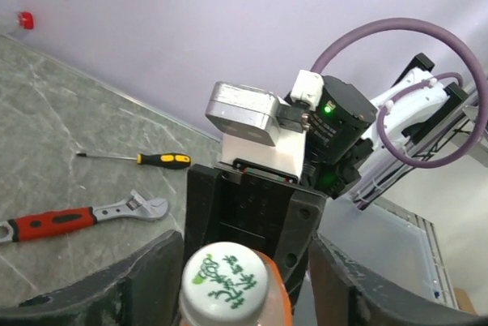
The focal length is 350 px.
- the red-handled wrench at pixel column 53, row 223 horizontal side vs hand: left
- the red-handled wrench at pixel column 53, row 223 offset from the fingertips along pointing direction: 20cm
